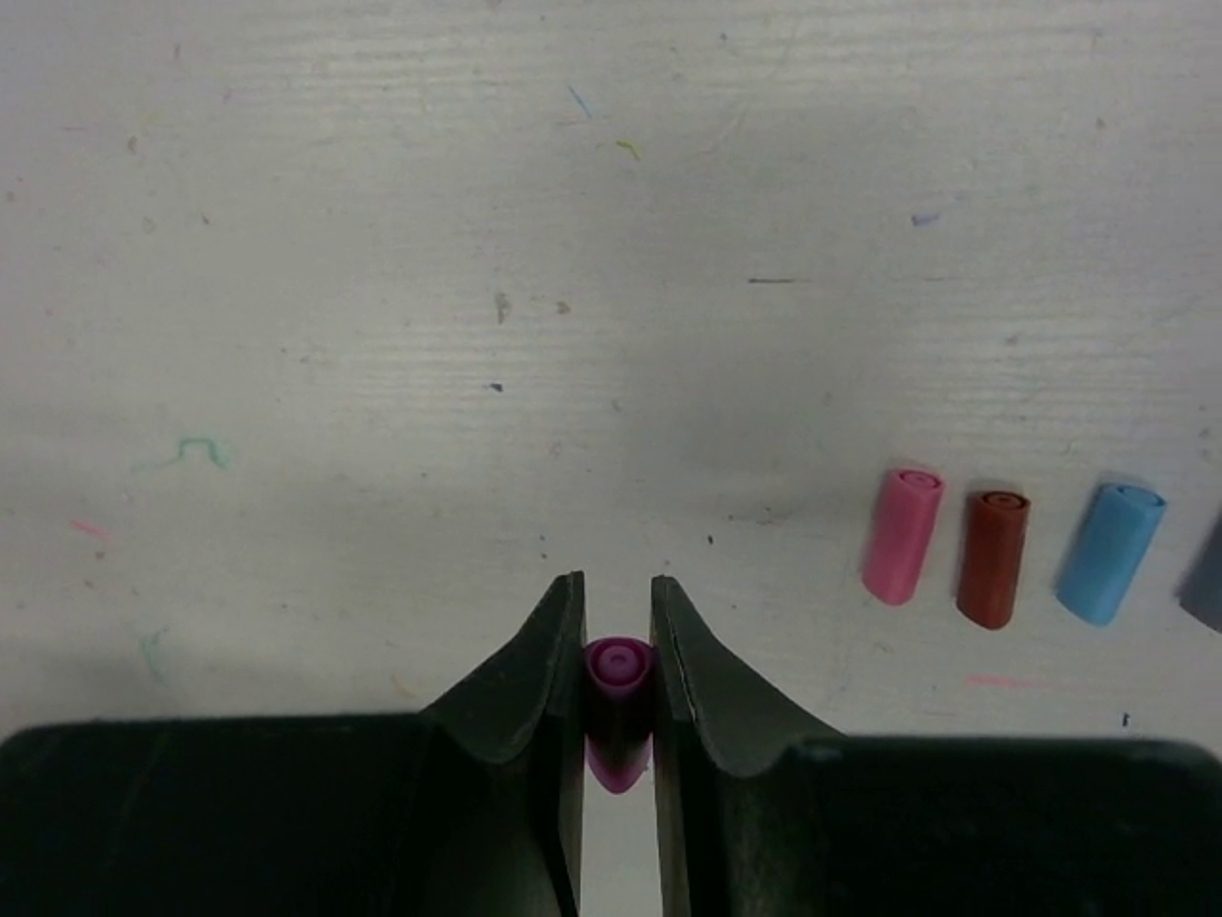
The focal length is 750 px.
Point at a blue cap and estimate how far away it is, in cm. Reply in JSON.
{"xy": [1121, 520], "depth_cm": 15.9}
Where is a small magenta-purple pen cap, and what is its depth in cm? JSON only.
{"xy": [617, 663], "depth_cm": 12.0}
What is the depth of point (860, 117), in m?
0.15
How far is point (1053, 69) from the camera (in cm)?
13.6
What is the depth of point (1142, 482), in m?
0.16
